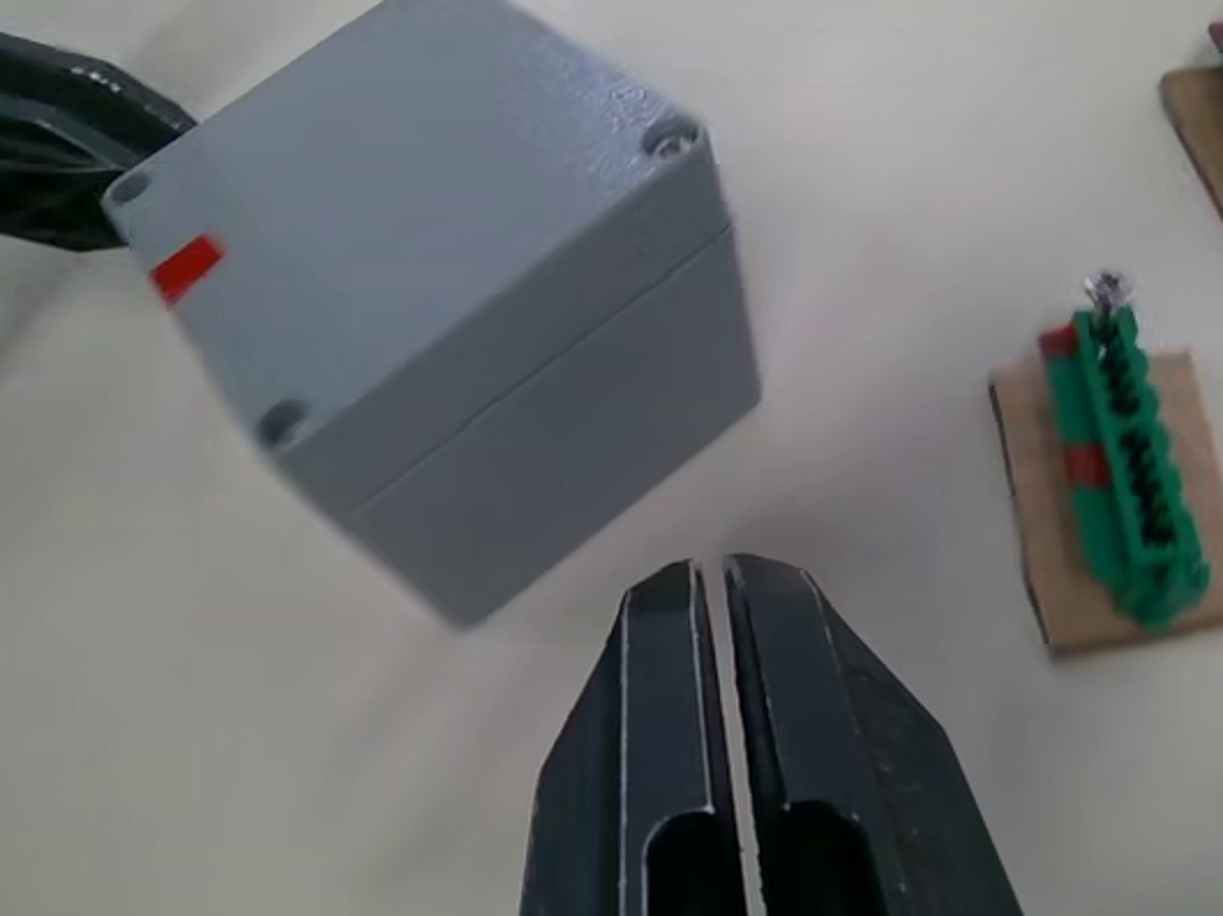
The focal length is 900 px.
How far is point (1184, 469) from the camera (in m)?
0.136
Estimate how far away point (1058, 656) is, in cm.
13.2
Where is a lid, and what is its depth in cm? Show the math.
Pixel: (416, 188)
Endpoints: (210, 365), (610, 65)
Span in the image = √((610 − 210)² + (365 − 65)²) = 500 px
Real span ≈ 6.7 cm
Depth = focal length × real span / span in the image = 900 × 6.7 / 500 = 12.1 cm
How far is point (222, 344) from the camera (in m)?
0.112
